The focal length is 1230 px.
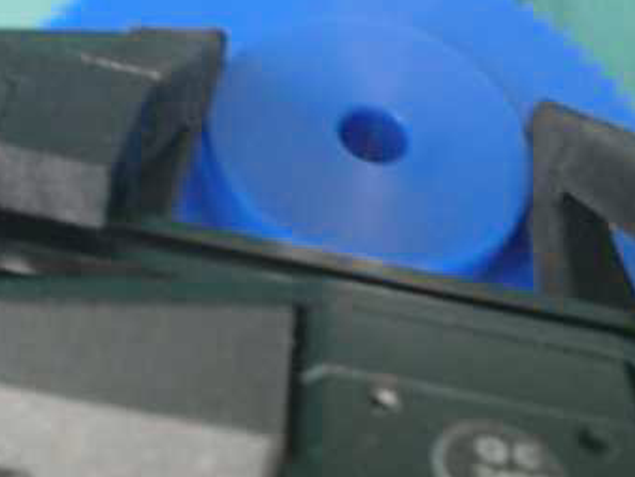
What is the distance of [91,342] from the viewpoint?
0.315 feet

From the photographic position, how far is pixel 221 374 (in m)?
0.095

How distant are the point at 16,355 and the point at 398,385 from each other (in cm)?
2.9

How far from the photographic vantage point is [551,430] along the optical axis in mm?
91

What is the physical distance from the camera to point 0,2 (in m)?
0.288

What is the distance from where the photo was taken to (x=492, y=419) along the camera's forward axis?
0.299 feet

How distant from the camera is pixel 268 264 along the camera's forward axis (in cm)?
13.2

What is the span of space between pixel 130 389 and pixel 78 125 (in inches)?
1.63

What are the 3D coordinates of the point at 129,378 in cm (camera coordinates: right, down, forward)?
(-1.4, 1.0, 9.3)

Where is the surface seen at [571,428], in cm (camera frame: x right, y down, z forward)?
(1.9, 1.4, 9.2)

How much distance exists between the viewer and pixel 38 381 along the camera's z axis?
0.302 feet

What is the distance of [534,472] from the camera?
87mm

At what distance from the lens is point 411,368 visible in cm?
9.5

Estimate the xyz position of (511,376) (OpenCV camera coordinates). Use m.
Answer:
(0.015, 0.011, 0.097)
